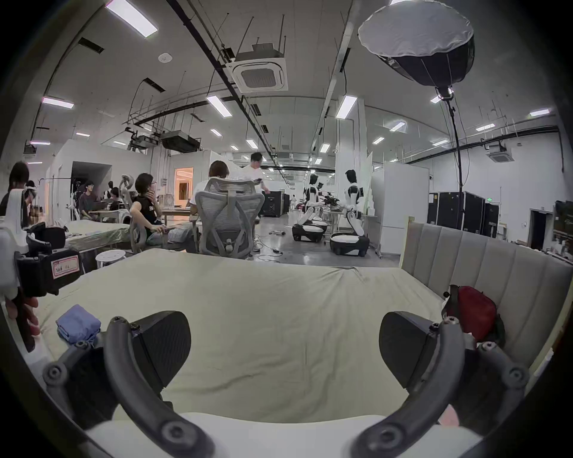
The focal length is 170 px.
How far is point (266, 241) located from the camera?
364.7 cm

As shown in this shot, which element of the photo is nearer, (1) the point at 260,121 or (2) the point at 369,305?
(2) the point at 369,305

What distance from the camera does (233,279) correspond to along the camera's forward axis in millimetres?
835

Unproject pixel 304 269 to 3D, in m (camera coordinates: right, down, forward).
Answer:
(0.113, 0.251, 1.028)

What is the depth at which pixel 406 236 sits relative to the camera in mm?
1006

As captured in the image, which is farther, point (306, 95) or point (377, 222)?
point (306, 95)

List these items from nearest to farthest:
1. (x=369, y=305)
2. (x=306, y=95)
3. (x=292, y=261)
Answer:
(x=369, y=305) < (x=292, y=261) < (x=306, y=95)

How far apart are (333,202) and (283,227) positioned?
2.813 metres

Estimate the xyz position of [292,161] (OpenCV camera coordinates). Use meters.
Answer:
(0.280, -3.293, 7.880)

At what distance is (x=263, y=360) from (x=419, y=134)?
894.3cm

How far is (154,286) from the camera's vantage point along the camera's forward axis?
62.7 centimetres

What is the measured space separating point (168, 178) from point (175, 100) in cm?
344.6

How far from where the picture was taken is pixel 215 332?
44.3 cm

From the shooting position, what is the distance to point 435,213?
320.6cm

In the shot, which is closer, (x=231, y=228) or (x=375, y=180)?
(x=231, y=228)

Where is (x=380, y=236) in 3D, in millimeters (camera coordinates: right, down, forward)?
(1742, 144, 2853)

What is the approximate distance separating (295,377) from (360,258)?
2724mm

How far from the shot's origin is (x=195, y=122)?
5.765 m

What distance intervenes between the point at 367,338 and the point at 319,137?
25.756 ft

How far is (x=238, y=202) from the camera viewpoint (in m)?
1.146

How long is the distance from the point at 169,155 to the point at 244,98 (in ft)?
15.170

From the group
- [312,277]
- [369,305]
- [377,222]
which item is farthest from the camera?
[377,222]

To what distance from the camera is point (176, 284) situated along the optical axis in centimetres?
69.4
